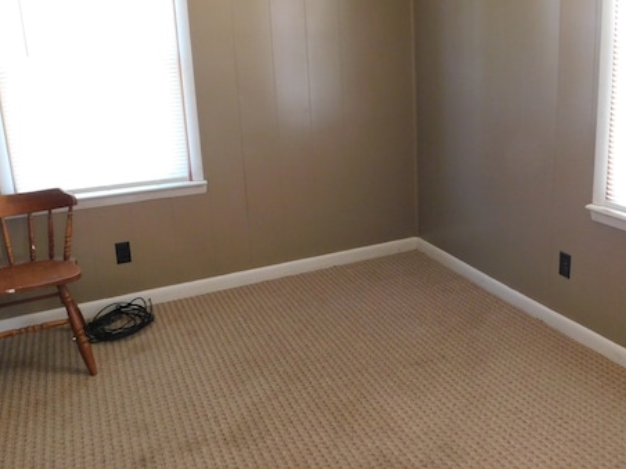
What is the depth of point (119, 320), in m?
2.902
